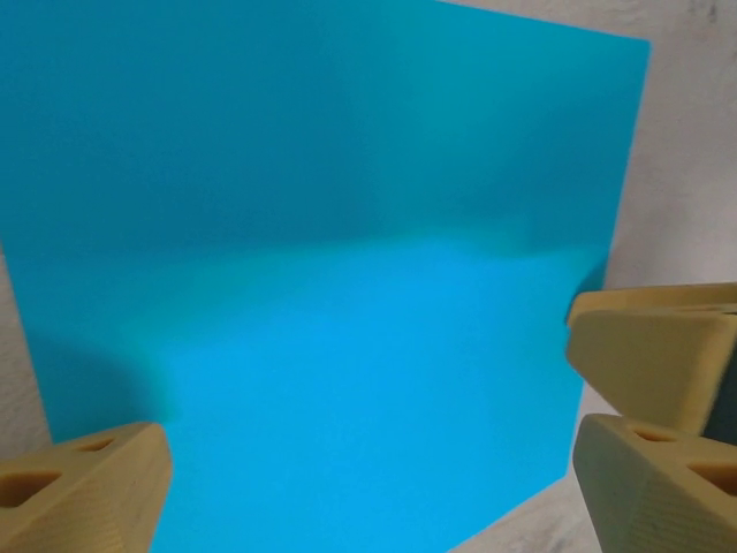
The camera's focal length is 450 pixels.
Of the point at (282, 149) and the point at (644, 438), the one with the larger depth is the point at (282, 149).
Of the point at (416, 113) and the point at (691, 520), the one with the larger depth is the point at (416, 113).
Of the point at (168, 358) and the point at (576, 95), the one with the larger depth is the point at (576, 95).
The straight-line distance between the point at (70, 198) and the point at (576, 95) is 14.8 cm.
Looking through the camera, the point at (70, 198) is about 8.2 cm away.
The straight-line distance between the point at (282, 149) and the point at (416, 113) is 3.8 cm.
